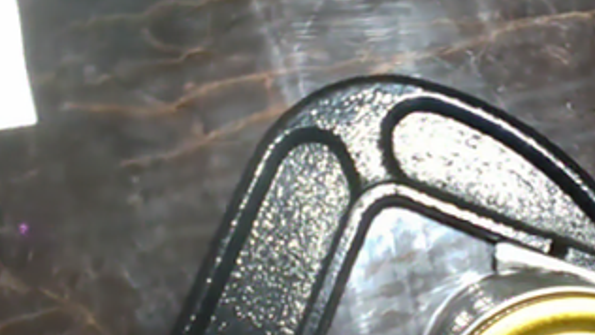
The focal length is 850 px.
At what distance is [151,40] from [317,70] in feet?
0.193

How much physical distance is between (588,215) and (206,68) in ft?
0.466

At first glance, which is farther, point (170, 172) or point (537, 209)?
point (170, 172)

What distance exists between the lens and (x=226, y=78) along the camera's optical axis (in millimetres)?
309

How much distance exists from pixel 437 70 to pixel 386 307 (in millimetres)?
85

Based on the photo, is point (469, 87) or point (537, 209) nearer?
point (537, 209)

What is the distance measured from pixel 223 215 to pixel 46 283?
0.212ft

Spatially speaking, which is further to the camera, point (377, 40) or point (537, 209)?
point (377, 40)

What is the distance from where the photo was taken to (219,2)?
313mm

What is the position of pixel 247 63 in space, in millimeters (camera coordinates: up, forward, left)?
(36, 309, 17)

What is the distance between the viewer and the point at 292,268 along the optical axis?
293 millimetres

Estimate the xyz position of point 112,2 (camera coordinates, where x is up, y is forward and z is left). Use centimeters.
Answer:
(5.7, 31.8, 6.4)

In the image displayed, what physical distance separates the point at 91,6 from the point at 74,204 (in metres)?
0.070

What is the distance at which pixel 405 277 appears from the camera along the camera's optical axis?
290 mm

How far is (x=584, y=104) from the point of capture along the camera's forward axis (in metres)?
0.292

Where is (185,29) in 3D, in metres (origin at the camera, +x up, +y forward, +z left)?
(0.048, 0.313, 0.038)

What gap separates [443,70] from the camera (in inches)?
11.81

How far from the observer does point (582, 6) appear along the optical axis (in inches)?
11.67

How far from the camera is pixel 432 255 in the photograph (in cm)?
29.0

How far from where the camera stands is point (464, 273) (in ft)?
0.945

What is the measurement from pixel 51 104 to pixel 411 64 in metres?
0.126
